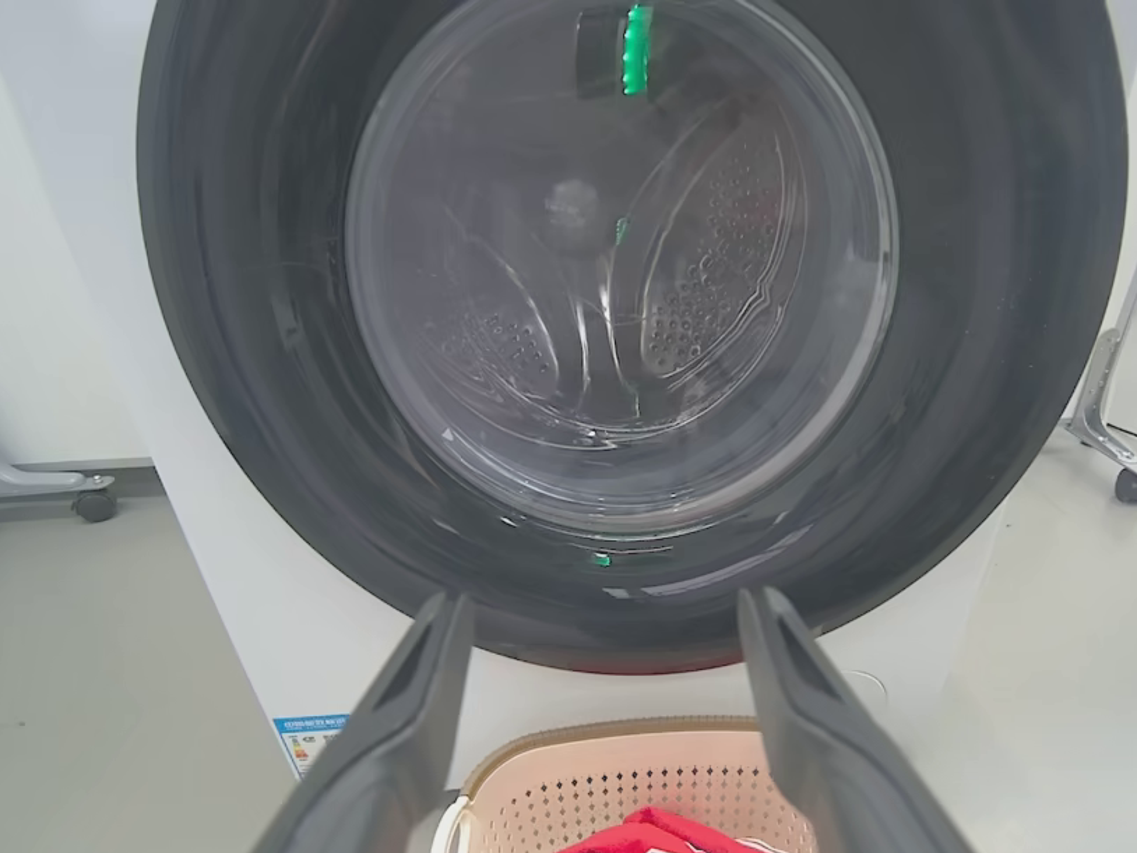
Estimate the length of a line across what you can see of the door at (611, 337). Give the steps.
Real size ≈ 46.3 cm
Opposite edges: (171, 337), (1094, 337)
Apparent size = 1094 − 171 = 923 px
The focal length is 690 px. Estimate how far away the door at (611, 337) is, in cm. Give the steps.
Depth = focal length × real size ÷ apparent size = 690 × 46.3 ÷ 923 = 34.6 cm
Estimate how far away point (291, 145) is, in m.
0.332
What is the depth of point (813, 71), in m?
0.346
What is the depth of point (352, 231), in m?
0.375
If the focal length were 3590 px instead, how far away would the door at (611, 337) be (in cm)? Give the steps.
Depth = focal length × real size ÷ apparent size = 3590 × 46.3 ÷ 923 = 180.1 cm
